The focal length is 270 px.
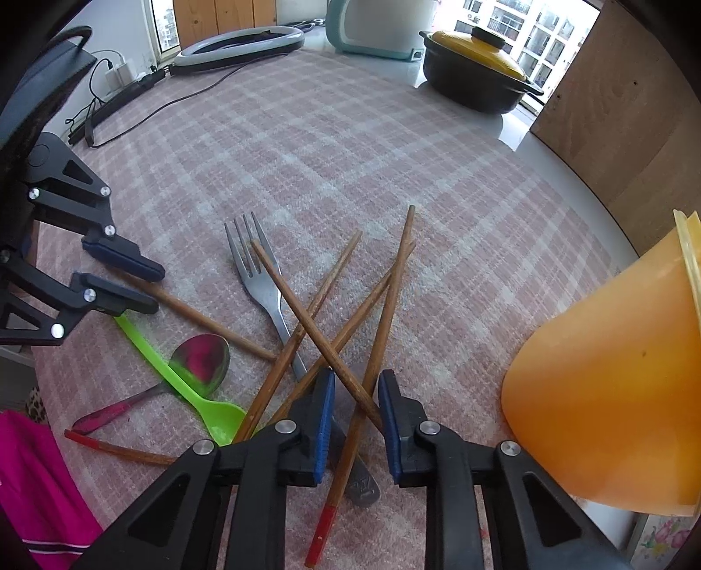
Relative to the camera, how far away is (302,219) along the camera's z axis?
0.170 metres

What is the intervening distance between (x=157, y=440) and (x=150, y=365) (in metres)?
0.046

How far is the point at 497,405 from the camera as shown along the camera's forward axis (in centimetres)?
14.0

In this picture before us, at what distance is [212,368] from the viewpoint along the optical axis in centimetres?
12.5

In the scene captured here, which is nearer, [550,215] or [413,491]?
[413,491]

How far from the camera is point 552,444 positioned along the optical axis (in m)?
0.097

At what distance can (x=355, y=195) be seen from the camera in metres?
0.181

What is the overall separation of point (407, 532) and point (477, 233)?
0.673ft

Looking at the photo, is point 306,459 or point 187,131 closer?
point 306,459

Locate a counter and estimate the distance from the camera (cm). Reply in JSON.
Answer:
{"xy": [351, 145], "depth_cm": 20.2}

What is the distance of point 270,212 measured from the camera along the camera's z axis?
0.170 m

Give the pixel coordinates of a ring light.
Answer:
[238,43]

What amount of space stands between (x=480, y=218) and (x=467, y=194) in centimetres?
2.5

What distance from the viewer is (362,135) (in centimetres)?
20.9

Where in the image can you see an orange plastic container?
(613, 394)

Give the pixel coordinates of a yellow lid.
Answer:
(462, 44)

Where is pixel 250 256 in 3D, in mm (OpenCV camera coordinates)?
(-63, -30, 157)

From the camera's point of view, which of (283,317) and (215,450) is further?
(283,317)

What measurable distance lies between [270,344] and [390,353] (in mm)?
65

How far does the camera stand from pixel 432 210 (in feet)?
0.605

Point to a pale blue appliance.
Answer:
(371, 30)

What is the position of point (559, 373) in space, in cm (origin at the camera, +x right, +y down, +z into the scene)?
(9.5, 3.2, 9.5)
